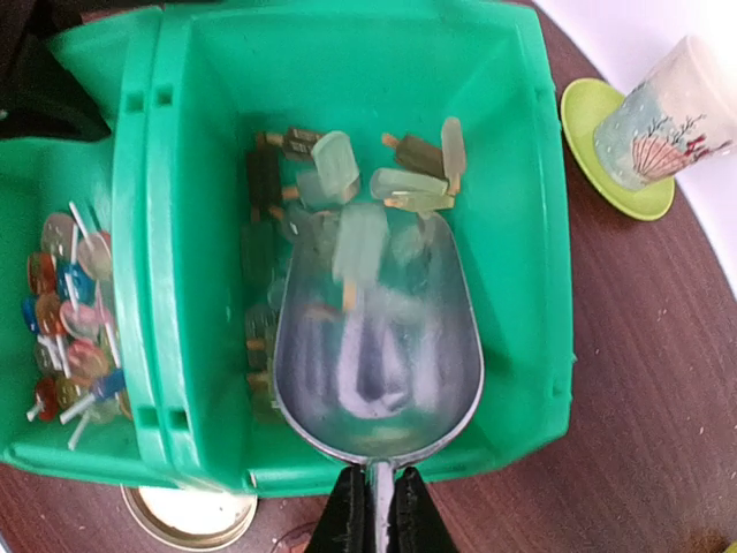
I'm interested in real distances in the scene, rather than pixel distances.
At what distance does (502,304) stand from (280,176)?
0.350ft

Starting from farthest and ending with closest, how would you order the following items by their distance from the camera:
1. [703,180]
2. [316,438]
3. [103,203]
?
[703,180] → [103,203] → [316,438]

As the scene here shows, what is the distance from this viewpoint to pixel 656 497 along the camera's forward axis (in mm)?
247

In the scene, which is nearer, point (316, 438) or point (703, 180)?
point (316, 438)

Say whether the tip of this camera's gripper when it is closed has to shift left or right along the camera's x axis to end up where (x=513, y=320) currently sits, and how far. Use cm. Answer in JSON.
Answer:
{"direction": "right", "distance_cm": 4.6}

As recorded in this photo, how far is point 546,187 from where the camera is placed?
0.107 meters

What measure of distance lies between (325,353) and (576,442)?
236 mm

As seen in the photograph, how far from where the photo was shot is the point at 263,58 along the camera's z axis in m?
0.119

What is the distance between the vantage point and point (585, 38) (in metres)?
0.361

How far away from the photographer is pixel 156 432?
3.59 inches

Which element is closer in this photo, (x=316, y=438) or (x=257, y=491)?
(x=316, y=438)

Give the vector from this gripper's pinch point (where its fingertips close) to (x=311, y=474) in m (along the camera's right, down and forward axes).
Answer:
(-0.025, 0.021, 0.041)

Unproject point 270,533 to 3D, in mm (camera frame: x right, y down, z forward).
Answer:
(-63, 157, 195)

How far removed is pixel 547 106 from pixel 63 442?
9.20 inches

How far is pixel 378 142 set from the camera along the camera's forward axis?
0.558 ft

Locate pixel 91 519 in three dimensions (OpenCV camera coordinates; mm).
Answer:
(-182, 158, 171)

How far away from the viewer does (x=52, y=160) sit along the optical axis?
0.150 meters

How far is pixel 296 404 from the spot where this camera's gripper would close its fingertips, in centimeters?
3.0

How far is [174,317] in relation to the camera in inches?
3.69

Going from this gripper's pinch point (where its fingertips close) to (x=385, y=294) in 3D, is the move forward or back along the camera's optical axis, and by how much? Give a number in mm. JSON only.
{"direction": "forward", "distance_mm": 36}

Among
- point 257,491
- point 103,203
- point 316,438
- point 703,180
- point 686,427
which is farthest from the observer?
point 703,180

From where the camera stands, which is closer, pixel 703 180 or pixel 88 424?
pixel 88 424

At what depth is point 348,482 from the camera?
0.264ft

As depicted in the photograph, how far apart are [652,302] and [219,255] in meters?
0.344

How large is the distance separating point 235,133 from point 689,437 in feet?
1.435

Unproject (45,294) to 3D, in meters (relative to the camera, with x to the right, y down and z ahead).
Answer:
(-0.162, 0.010, 0.145)

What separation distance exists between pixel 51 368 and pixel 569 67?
1.614ft
